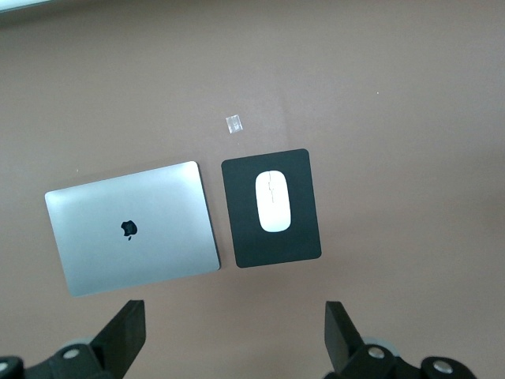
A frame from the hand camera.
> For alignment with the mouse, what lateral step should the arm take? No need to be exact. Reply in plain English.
Close to 42 millimetres to the right.
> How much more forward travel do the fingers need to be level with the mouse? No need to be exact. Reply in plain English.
The mouse is 408 millimetres ahead.
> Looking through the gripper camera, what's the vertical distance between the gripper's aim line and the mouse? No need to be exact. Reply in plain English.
It's 19 millimetres up.
